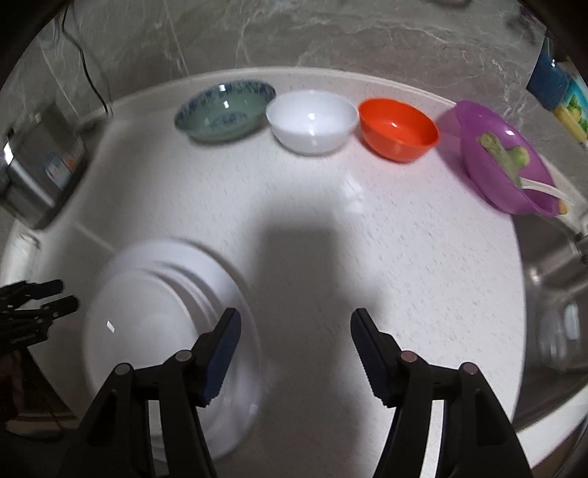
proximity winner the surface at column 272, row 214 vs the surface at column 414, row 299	surface at column 414, row 299
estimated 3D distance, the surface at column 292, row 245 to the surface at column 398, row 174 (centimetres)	14.9
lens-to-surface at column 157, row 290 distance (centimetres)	17.9
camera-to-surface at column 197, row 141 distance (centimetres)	27.0
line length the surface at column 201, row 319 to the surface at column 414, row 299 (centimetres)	18.1
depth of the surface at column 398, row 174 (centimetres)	23.1
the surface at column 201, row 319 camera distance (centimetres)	16.7
